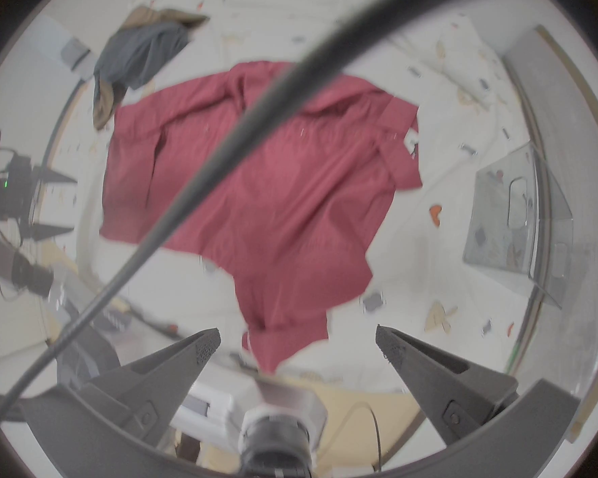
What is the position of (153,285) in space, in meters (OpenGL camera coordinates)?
(-0.285, -0.088, -0.276)

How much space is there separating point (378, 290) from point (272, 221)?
0.201 m

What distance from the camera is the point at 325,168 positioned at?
264 mm

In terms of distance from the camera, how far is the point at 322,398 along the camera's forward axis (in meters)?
0.260

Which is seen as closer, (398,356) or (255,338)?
(398,356)

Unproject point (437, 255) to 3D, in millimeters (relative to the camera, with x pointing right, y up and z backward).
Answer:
(245, -26, -260)

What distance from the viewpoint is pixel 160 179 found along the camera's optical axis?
0.892 feet

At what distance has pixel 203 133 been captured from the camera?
0.274 meters

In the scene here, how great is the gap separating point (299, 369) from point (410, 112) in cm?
49.7

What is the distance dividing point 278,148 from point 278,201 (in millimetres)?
91

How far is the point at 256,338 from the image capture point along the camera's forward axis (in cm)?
20.7

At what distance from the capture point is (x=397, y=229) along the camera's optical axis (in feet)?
0.862

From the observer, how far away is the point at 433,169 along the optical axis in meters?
0.263

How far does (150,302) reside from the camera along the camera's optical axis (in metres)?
0.275

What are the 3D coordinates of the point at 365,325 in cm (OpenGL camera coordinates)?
(11.0, -14.2, -26.1)

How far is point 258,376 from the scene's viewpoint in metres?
0.231

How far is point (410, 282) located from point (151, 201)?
49.1cm

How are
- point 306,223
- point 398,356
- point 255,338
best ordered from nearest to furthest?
1. point 398,356
2. point 255,338
3. point 306,223

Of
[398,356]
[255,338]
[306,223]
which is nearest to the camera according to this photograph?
[398,356]

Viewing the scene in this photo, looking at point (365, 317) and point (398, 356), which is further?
point (365, 317)

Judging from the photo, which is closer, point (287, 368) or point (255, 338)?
point (255, 338)

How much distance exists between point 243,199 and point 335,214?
14.0 cm

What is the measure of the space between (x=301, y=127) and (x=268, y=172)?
9.9 cm
